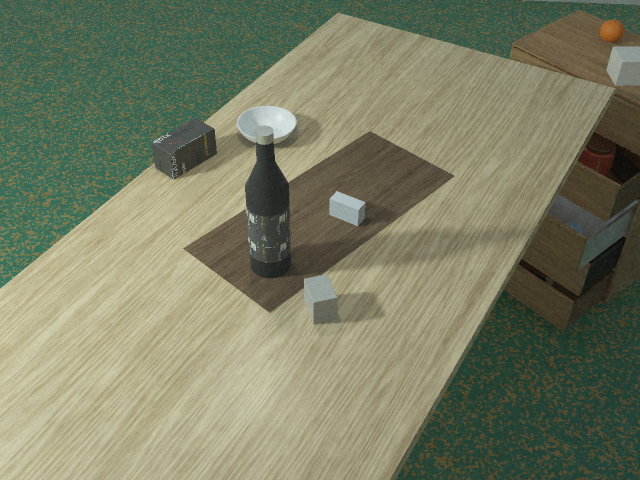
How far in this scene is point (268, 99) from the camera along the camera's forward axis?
1925 mm

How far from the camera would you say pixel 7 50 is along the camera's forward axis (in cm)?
360.3

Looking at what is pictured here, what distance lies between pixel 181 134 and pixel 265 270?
413 millimetres

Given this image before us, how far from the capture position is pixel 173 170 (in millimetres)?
1676

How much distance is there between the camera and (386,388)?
1.29 metres

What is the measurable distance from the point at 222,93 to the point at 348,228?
6.312 ft

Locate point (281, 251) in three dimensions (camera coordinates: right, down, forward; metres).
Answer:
(-0.069, 0.021, 1.439)

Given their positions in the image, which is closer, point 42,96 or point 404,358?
point 404,358

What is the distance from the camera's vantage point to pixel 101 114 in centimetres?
322.8

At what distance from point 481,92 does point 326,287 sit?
818 mm

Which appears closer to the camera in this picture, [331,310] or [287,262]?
[331,310]

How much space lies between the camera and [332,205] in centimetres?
158.8

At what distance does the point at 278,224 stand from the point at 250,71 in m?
2.22

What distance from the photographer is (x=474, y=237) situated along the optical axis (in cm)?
156.4

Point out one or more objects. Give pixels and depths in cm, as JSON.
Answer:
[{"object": "box", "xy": [184, 148], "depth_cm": 167.1}, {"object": "bowl", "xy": [267, 117], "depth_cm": 183.6}]

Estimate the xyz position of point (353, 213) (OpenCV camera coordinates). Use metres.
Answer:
(0.066, -0.052, 1.569)

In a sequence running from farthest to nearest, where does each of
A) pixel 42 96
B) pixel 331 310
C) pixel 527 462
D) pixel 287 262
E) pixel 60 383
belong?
1. pixel 42 96
2. pixel 527 462
3. pixel 287 262
4. pixel 331 310
5. pixel 60 383

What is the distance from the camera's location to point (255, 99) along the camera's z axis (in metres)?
1.92
